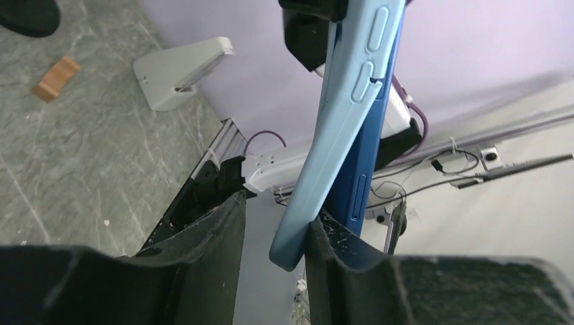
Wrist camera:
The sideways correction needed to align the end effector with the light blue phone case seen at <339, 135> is 24 mm to the right.
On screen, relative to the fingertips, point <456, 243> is lower.
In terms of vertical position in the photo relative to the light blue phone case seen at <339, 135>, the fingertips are further down.
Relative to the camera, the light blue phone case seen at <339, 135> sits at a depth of 96 mm.
